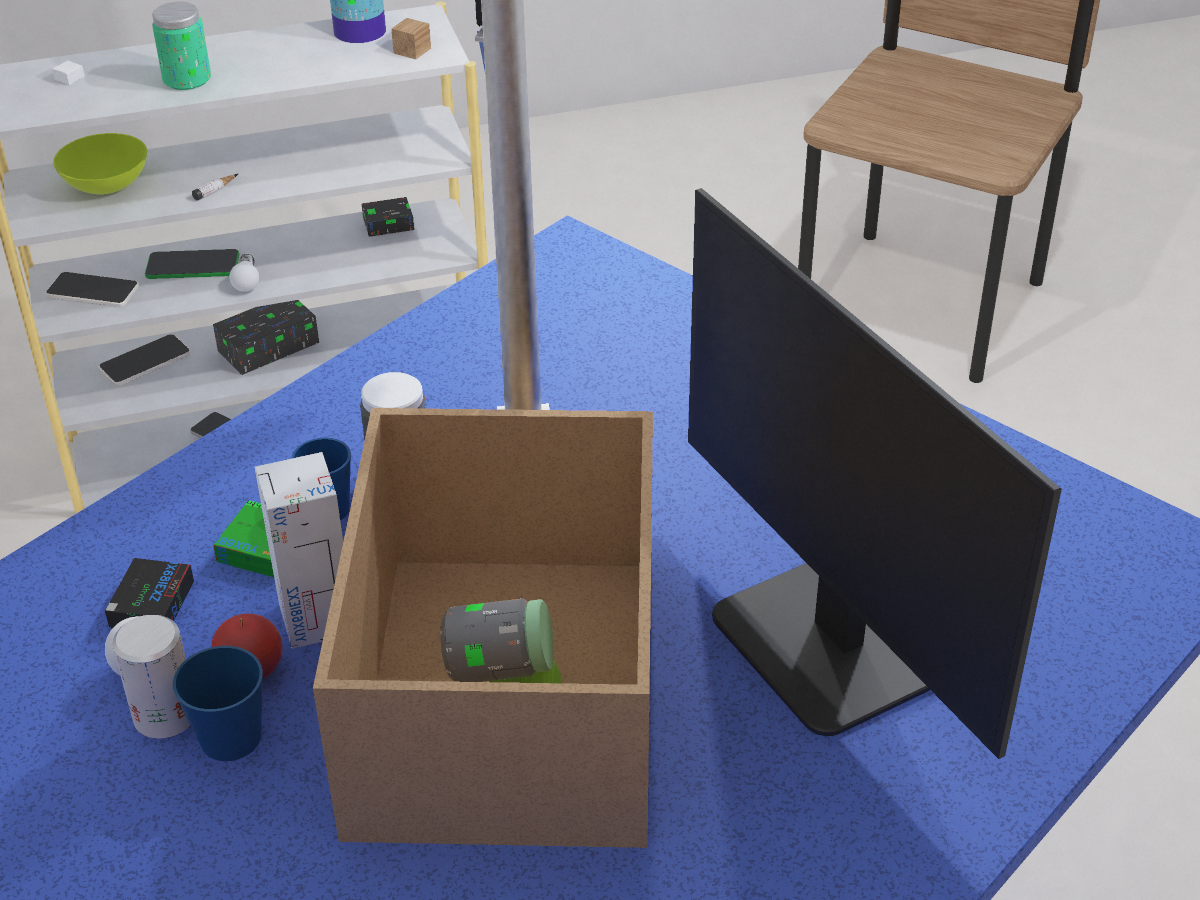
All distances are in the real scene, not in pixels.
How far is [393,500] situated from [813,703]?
0.509 m

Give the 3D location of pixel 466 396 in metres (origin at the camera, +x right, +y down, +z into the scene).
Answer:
(-0.170, -0.068, 2.241)

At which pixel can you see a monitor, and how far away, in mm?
[859, 501], 1723 mm

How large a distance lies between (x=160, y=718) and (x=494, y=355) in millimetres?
724

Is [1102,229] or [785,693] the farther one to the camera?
[1102,229]

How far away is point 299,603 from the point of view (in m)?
1.867

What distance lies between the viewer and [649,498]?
1.757 meters

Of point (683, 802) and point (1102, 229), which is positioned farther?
point (1102, 229)

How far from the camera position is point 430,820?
168.2 cm

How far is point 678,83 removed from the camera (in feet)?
14.356

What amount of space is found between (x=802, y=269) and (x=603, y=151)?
840 mm

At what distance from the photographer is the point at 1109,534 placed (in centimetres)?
203.2

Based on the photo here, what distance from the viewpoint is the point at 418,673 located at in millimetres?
1872

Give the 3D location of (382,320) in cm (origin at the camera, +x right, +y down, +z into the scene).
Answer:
(-41.1, -24.4, 331.7)

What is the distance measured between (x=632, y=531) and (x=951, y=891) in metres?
0.534

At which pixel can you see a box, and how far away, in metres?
(150, 590), 1.938 metres

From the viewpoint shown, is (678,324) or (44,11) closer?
(678,324)

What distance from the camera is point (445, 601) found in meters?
1.955

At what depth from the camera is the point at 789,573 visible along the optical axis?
197.4 centimetres
